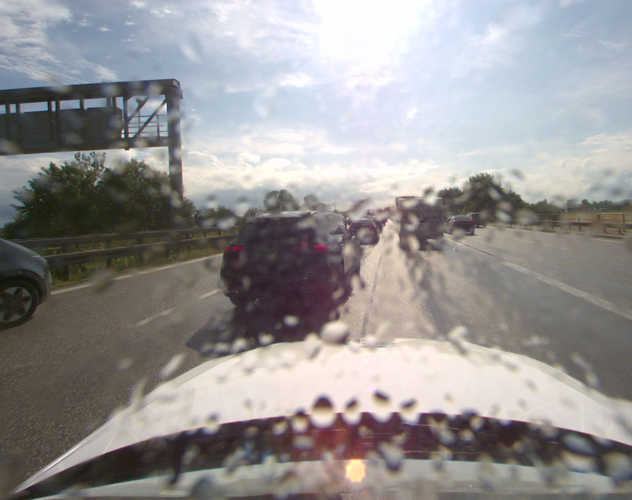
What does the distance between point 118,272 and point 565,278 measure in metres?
12.4

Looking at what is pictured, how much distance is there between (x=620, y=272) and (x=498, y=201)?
5447 cm

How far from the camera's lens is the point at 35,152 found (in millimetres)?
17393

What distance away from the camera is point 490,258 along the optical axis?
10112 millimetres

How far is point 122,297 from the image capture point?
7.30 meters

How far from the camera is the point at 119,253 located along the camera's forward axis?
1132cm

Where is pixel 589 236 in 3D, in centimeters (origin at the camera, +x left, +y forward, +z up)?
(-1568, 1654, 65)

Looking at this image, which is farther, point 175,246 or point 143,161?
point 143,161

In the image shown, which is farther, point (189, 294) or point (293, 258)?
point (189, 294)

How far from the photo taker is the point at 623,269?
7167mm

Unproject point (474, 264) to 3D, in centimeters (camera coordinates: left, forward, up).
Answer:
(-467, 905, -44)

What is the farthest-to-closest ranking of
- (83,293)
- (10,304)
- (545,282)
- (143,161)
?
(143,161)
(83,293)
(545,282)
(10,304)

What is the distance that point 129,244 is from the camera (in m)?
14.1

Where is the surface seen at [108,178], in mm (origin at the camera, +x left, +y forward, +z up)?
(23830, 41811, 8561)

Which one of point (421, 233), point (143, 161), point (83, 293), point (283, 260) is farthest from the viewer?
point (143, 161)

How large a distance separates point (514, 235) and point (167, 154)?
2054 centimetres

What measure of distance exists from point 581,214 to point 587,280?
20.9 m

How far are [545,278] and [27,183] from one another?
46.9 m

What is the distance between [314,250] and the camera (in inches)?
194

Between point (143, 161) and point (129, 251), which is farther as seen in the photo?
point (143, 161)

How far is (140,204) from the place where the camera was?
47.7 meters

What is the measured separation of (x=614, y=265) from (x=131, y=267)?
1492 cm

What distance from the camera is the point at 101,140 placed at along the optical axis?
16084 millimetres
